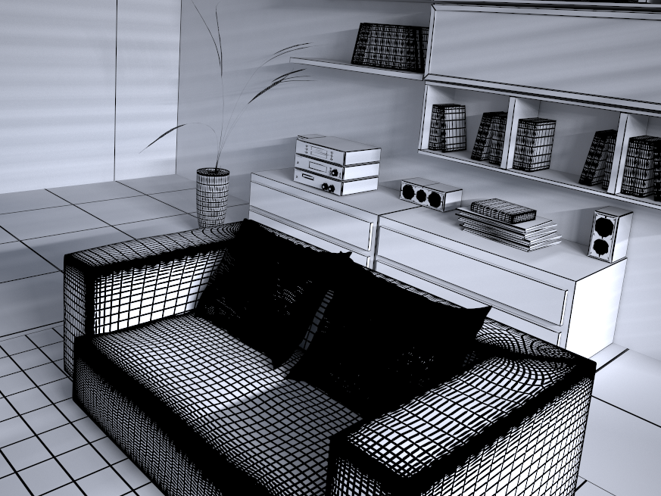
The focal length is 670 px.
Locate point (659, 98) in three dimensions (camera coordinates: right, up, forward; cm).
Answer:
(138, 63, 276)

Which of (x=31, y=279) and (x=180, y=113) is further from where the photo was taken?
(x=180, y=113)

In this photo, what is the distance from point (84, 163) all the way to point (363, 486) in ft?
15.2

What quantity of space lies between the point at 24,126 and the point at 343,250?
284cm

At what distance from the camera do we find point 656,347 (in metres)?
3.29

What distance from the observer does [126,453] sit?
2.17 metres

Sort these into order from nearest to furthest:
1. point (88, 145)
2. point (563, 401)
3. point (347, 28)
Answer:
1. point (563, 401)
2. point (347, 28)
3. point (88, 145)

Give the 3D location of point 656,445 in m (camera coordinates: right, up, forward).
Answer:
(1.22, -0.73, 2.63)

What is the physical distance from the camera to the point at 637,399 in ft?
9.63

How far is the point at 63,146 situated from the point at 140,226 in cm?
129

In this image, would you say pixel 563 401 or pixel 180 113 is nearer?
pixel 563 401

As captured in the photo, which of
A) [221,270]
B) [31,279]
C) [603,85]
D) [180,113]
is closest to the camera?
[221,270]

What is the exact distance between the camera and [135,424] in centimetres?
210

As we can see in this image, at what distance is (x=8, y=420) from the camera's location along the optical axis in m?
2.44

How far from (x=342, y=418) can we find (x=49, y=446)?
1.01 meters

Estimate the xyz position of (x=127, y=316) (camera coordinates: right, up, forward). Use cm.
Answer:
(-75, -25, 251)

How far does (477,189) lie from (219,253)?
5.71 feet

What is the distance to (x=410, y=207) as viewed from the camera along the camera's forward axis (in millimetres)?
3885

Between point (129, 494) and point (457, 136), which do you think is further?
point (457, 136)

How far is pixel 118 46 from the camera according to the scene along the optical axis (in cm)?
535

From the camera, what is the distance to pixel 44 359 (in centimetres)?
285

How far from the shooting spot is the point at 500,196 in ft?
12.3

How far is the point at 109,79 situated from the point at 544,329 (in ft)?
13.2
